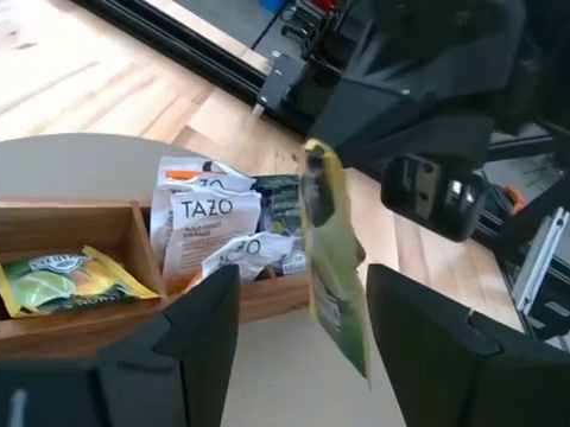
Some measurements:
The packet @ (335,267) and point (318,151) sit about 3.5 centimeters from each other.
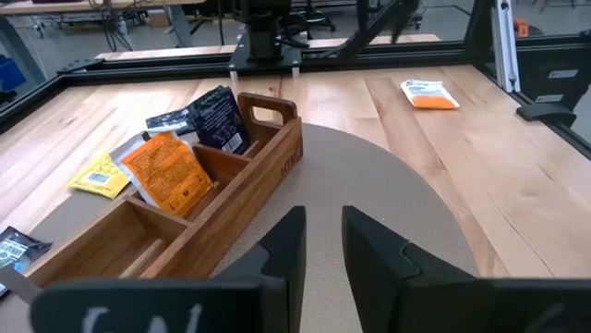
The box @ (235,205) and point (114,256) sit about 9.9 centimeters from each other.
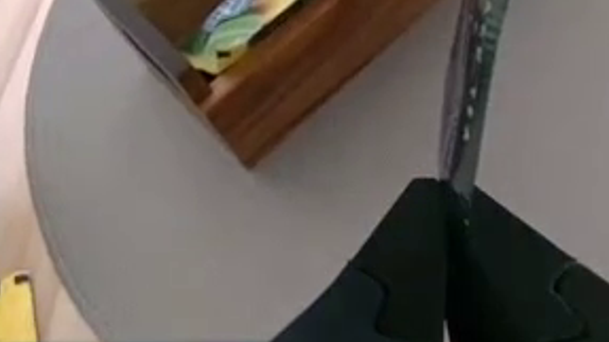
Point (540,58) and point (338,251) sit about 11.2 centimeters from each other.
